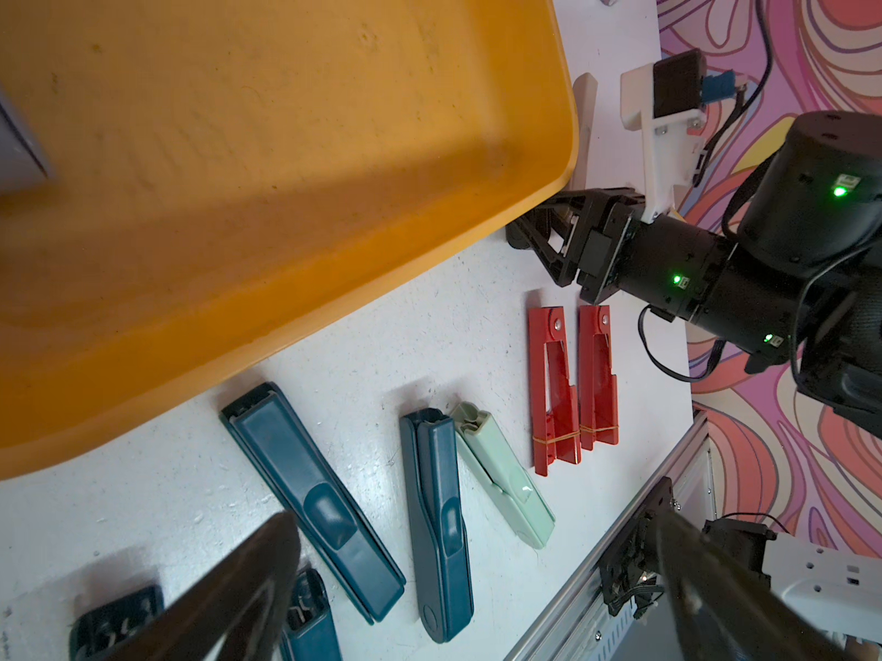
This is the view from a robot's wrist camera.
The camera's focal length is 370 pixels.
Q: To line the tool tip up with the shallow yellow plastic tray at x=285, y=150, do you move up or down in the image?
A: up
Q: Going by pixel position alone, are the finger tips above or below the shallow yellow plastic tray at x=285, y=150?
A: below
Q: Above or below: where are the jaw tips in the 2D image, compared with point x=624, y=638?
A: above
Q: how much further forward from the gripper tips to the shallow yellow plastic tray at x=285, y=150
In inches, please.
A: 6.1
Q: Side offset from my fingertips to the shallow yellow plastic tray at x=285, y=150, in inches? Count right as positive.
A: -3.9
